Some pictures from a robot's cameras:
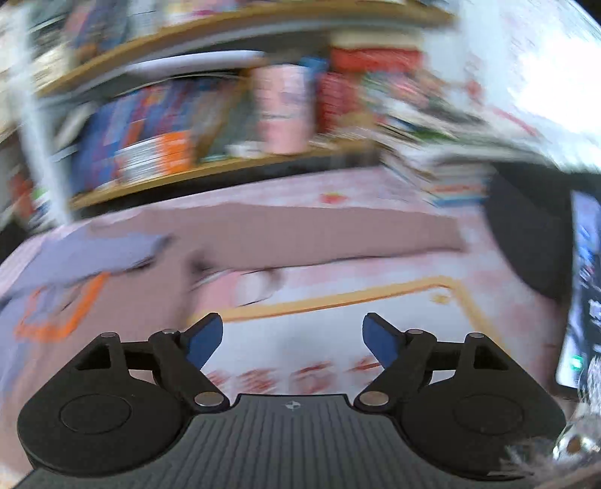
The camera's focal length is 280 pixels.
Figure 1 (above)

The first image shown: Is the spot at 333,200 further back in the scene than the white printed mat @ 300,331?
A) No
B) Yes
B
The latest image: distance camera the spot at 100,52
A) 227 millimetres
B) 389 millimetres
B
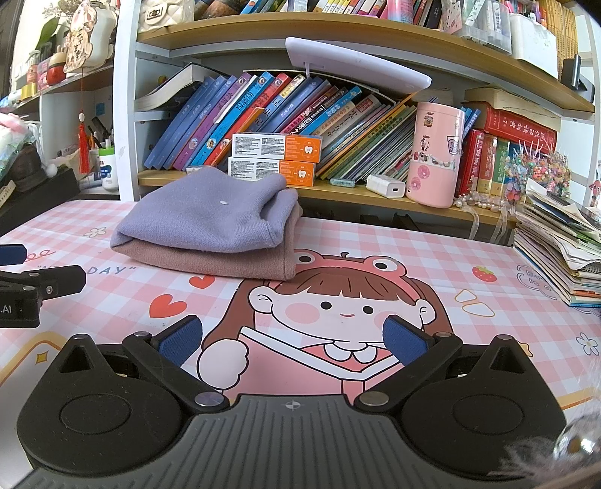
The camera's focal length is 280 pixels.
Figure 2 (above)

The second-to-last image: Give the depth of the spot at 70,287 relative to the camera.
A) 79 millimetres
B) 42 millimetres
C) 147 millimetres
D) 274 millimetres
D
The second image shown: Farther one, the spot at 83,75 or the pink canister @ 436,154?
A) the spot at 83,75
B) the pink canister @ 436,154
A
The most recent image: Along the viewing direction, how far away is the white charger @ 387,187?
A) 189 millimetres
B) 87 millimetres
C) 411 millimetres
C
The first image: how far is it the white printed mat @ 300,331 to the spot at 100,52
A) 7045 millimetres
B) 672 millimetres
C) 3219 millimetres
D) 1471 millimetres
B
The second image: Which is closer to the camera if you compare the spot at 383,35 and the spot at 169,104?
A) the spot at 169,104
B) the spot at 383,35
B
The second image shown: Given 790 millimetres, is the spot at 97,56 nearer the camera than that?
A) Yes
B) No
A
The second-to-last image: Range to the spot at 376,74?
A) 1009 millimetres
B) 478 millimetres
B
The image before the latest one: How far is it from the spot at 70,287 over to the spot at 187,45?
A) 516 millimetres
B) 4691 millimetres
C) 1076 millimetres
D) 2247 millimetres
A
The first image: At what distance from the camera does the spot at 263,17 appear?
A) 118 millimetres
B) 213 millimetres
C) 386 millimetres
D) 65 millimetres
C
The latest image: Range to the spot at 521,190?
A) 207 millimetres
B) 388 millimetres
B
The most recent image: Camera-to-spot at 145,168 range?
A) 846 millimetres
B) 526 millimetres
B
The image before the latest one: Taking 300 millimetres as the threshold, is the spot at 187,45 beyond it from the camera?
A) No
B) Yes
B
